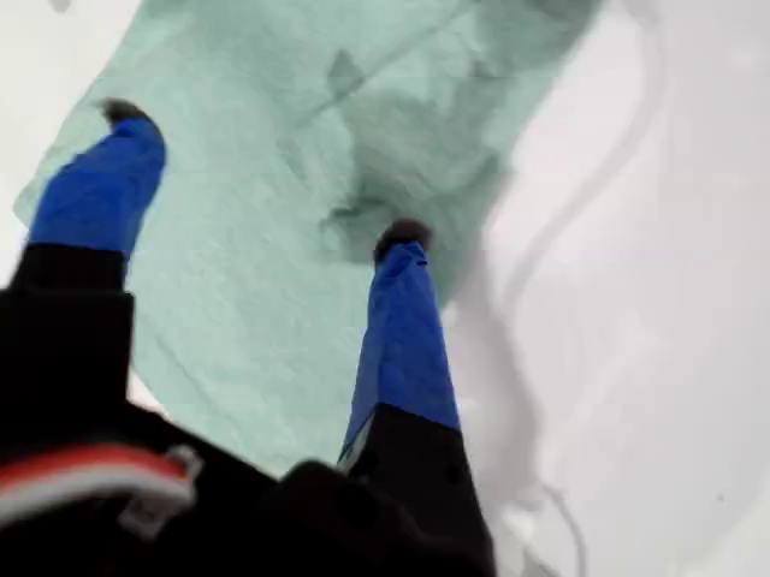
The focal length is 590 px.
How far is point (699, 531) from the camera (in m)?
0.343
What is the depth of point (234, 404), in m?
0.436
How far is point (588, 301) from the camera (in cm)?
34.1
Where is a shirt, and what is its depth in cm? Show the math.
Location: (265, 350)
Opposite edges: (119, 45), (463, 257)
Size in pixels = sqrt((463 - 119)**2 + (257 - 45)**2) = 404 px
True size ~ 28.3 cm
Distance from the camera = focal length * true size / size in pixels = 590 * 28.3 / 404 = 41.3 cm
